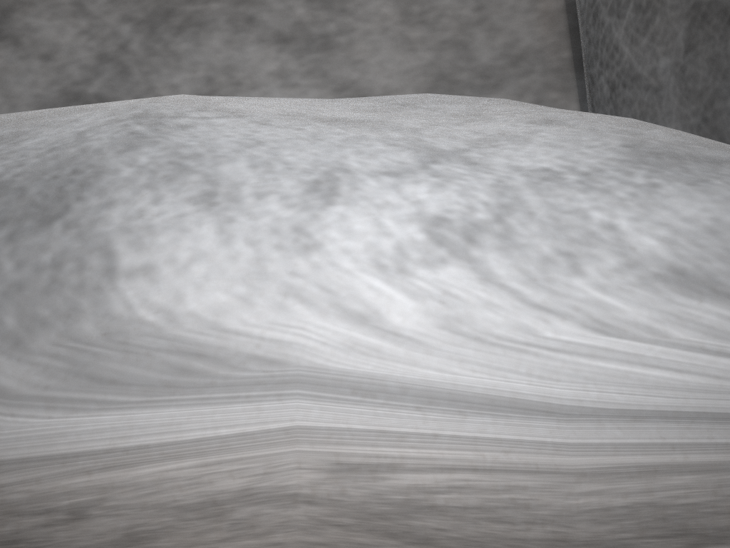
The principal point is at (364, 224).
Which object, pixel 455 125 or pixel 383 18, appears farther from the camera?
pixel 383 18

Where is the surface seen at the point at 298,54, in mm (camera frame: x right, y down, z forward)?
(-46, -118, 439)

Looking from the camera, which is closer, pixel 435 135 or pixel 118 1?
pixel 435 135

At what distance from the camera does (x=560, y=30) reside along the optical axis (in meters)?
0.43

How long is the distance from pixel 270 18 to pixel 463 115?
225 millimetres

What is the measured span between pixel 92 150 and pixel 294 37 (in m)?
0.27

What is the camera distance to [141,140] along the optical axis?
20 centimetres

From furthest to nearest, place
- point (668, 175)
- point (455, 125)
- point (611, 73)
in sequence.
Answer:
point (611, 73), point (455, 125), point (668, 175)

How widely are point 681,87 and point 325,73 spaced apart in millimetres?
223

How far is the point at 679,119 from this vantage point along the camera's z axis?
0.34m

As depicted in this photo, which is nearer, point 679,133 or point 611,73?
point 679,133

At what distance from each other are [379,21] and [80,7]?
0.21 m

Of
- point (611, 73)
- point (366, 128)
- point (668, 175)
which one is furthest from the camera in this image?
point (611, 73)

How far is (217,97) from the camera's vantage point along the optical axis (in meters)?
0.29

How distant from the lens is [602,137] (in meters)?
0.21

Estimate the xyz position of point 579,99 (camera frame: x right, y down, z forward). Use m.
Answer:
(0.15, -0.09, 0.43)

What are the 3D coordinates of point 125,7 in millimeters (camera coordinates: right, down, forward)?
(-169, -153, 444)

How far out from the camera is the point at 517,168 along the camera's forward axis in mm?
195

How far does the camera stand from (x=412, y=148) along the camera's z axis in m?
0.21

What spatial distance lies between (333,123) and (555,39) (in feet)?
0.86

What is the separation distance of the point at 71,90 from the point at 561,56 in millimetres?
343

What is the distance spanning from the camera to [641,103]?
1.20 feet

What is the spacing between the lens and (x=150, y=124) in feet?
0.69
